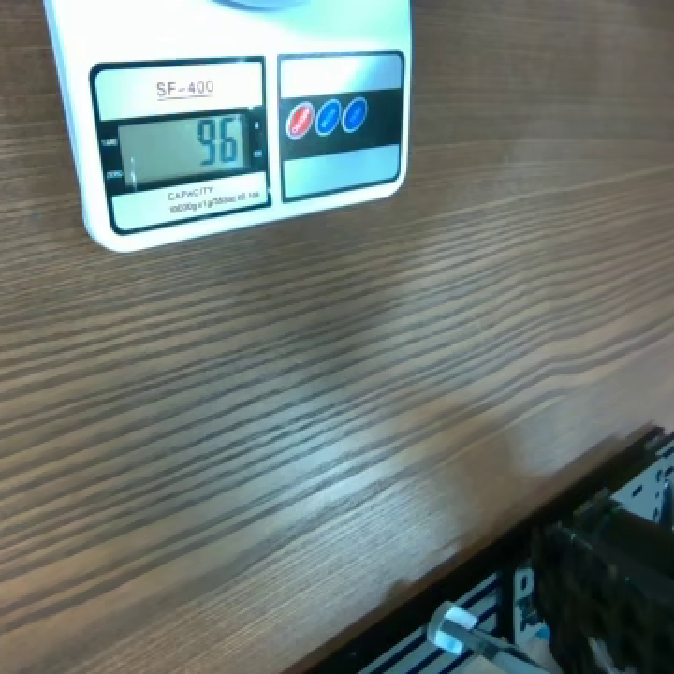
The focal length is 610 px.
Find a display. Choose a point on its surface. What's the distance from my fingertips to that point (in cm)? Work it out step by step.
Where the fingertips would meet: at (262, 553), depth ≈ 9.5 cm
Display: at (180, 148), depth ≈ 21.3 cm
Ahead = object depth − fingertip depth = 21.3 − 9.5 = 11.8 cm
Right of the fingertips ≈ -3.0 cm
Down from the fingertips ≈ -10.0 cm
Straight-line distance = √(ahead² + right² + down²) = √(11.8² + (-3.0)² + (-10.0)²) = 15.8 cm
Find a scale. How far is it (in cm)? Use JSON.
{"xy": [238, 100], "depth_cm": 22.0}
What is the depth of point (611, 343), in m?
0.45
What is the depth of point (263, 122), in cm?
22.9
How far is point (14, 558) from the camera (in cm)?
22.7
